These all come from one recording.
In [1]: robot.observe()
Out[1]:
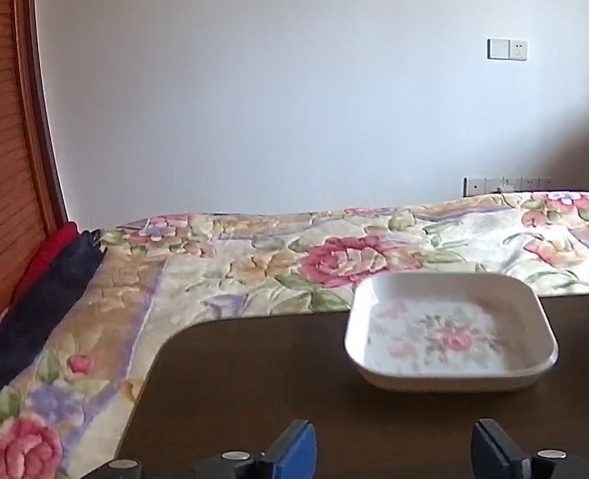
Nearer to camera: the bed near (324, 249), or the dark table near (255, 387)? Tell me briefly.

The dark table is closest.

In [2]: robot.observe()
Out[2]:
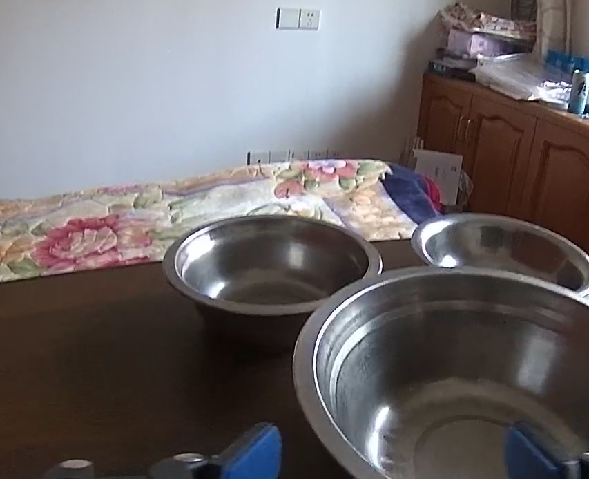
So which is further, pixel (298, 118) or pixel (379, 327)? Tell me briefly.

Pixel (298, 118) lies farther out.

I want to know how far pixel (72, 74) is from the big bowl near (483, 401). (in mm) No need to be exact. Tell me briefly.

roughly 1977 mm

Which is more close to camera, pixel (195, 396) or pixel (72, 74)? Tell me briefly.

The nearer one is pixel (195, 396).

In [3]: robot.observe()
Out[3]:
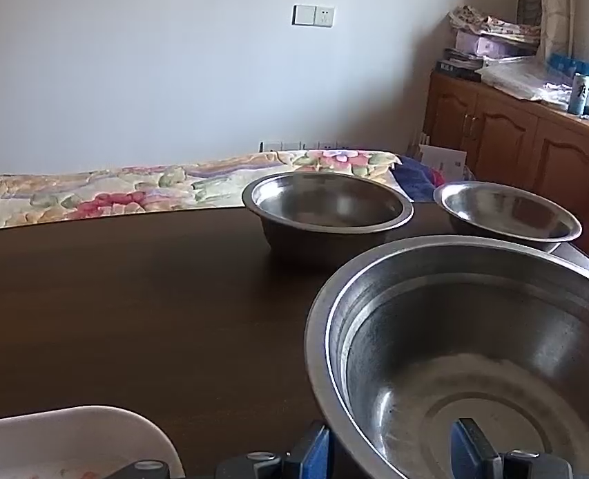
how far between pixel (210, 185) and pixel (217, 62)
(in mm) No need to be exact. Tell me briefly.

The distance is about 918 mm.

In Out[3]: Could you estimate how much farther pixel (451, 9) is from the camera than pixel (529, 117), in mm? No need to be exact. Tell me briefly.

Depth difference is 482 mm.

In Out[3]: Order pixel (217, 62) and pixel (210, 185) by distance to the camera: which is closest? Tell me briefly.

Looks like pixel (210, 185).

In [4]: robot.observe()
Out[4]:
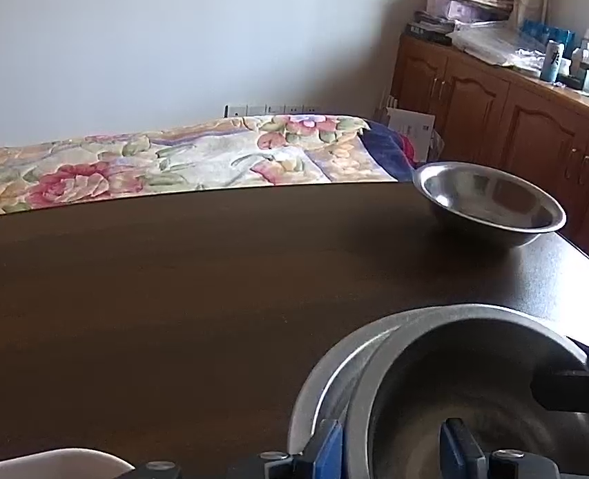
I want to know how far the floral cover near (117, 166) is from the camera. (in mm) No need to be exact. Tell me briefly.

The camera is 1165 mm from the floral cover near (117, 166).

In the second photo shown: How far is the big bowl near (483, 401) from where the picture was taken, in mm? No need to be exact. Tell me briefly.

The camera is 237 mm from the big bowl near (483, 401).

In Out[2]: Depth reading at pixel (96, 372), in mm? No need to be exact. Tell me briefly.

Its depth is about 269 mm.

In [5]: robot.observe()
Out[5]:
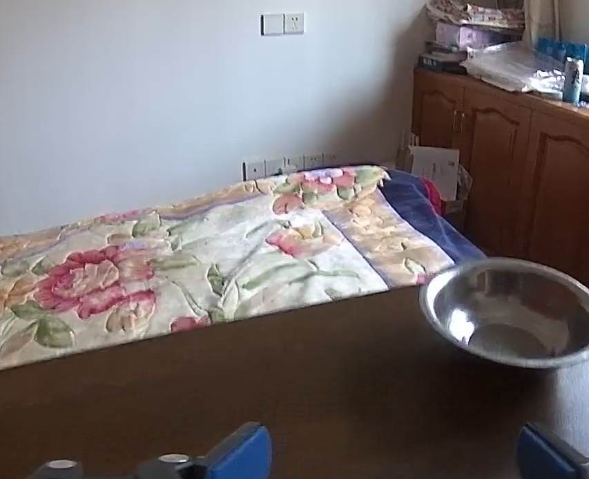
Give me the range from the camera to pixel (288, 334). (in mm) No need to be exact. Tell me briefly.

I'd say 374 mm.

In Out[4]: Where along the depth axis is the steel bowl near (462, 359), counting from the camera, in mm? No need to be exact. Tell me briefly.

Maybe 196 mm.

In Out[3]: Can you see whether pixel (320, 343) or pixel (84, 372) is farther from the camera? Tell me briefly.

It would be pixel (84, 372).

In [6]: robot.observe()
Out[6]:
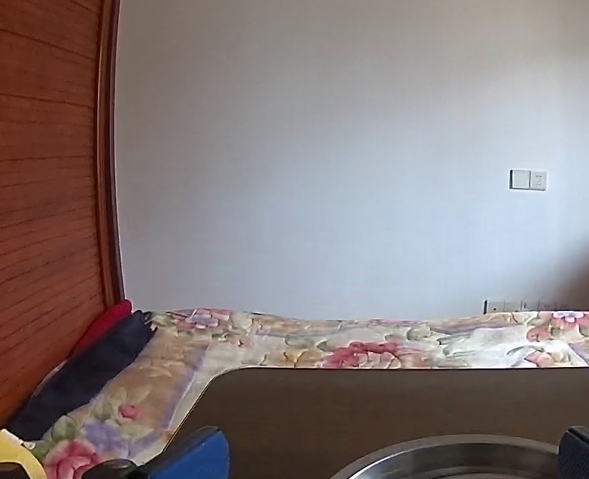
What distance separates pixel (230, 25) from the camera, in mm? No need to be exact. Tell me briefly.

It's about 2179 mm away.

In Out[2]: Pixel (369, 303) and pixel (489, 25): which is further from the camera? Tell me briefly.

I think pixel (489, 25).

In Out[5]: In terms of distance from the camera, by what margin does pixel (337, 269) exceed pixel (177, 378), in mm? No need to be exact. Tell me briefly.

Depth difference is 663 mm.

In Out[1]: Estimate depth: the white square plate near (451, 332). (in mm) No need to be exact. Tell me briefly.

The white square plate near (451, 332) sits about 373 mm away.

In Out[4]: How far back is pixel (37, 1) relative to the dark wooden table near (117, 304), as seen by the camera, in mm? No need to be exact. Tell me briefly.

About 1347 mm.

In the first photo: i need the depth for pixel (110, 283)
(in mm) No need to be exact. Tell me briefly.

Roughly 1032 mm from the viewpoint.

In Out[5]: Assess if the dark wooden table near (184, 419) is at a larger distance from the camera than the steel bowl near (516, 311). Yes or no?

no

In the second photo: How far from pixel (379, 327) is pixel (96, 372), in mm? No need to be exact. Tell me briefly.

Somewhere around 160 mm.

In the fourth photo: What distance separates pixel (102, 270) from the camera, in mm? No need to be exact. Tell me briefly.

It's about 335 mm away.

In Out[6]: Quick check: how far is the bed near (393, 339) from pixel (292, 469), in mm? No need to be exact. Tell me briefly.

Estimated: 1064 mm.

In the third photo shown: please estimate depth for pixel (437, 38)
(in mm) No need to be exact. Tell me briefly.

Its depth is about 2170 mm.

